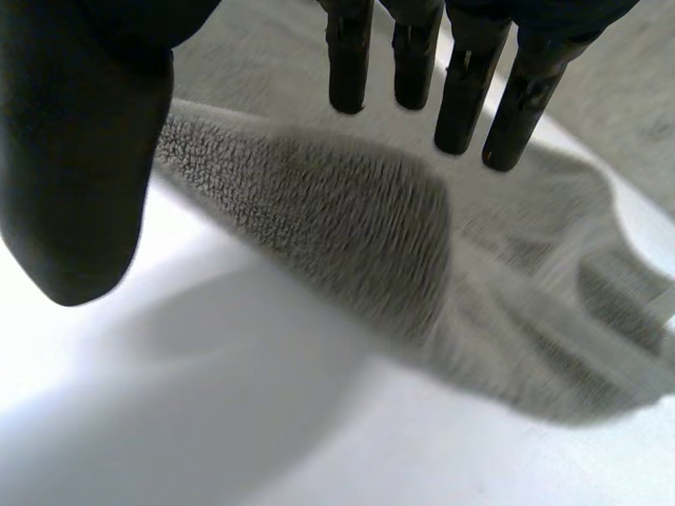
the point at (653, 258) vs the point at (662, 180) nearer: The point at (653, 258)
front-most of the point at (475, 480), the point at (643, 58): The point at (475, 480)
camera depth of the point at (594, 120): 60 cm
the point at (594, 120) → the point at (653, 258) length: 26 cm
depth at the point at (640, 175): 58 cm
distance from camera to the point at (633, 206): 53 cm
